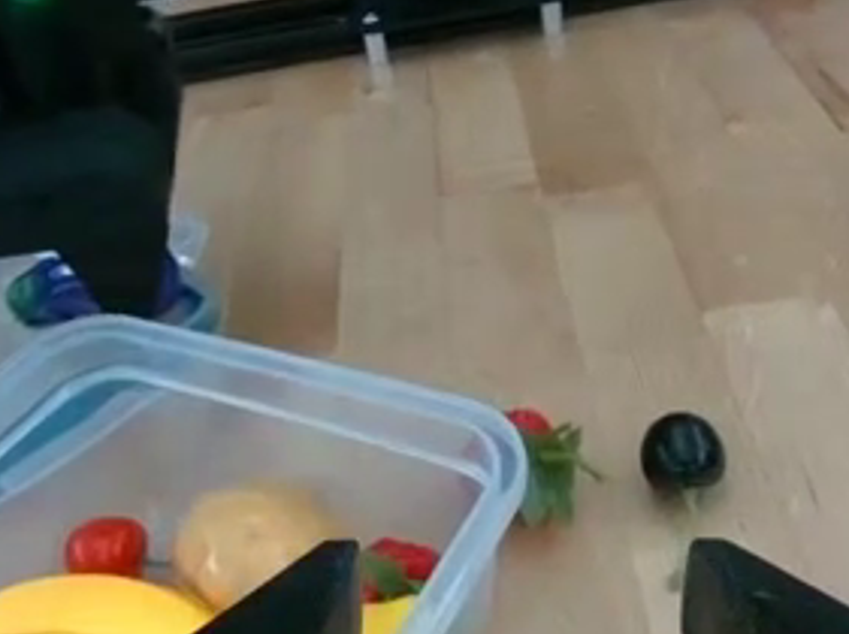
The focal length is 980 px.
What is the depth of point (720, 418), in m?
0.327
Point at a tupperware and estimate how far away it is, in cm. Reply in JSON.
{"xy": [140, 415], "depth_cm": 36.4}
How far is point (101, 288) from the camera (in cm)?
32.0
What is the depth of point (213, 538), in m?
0.273
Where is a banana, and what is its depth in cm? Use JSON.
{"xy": [64, 632], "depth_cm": 26.2}
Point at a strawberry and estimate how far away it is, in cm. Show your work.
Position in the image: (557, 463)
Edge pixels: (552, 422), (564, 521)
Size in pixels = √((564 − 552)² + (521 − 422)²) = 100 px
Real size ≈ 3.1 cm
Depth = focal length × real size ÷ size in pixels = 980 × 3.1 ÷ 100 = 30.4 cm
